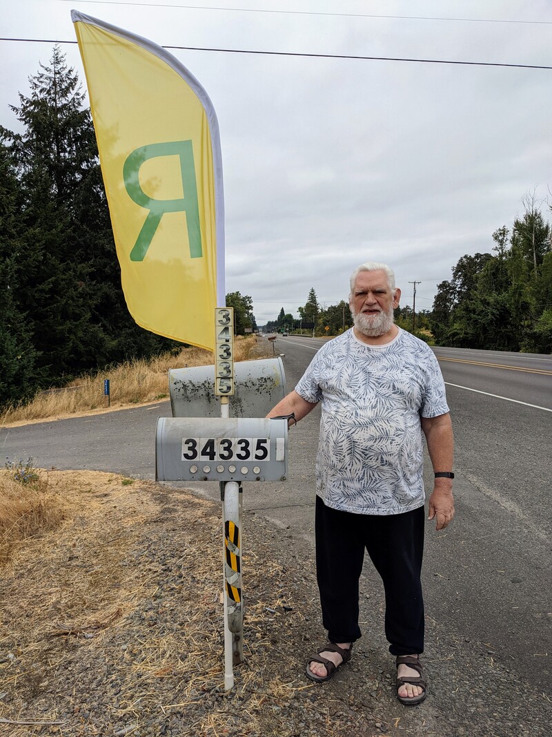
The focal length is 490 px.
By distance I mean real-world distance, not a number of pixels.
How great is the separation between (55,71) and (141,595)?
27751 millimetres

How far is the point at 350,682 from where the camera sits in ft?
7.34

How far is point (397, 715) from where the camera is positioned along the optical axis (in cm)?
204

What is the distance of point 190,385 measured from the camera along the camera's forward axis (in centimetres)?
241

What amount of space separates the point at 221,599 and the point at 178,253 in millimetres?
1952

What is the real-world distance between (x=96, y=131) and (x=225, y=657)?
8.51ft

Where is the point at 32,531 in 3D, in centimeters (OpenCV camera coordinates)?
(-190, 128, 386)

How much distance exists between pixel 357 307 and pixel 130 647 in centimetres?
202

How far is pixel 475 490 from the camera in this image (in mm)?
4957

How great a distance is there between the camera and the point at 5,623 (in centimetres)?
281

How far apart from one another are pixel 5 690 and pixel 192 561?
1.26 metres

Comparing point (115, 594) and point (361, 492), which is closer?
point (361, 492)

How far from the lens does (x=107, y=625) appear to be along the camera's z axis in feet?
8.87

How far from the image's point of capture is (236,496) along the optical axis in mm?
2119

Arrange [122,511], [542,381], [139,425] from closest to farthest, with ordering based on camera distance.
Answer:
[122,511], [139,425], [542,381]

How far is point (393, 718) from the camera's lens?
6.64ft

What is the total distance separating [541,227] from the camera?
4397cm

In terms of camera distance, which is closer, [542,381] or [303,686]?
[303,686]

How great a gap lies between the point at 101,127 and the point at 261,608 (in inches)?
107

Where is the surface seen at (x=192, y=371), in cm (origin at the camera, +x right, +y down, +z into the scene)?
(-41, 2, 245)

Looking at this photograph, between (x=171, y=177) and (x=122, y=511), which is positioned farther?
(x=122, y=511)

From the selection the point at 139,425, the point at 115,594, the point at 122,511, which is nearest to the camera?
the point at 115,594

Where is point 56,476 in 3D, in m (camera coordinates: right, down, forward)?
(-2.50, 1.23, 5.60)
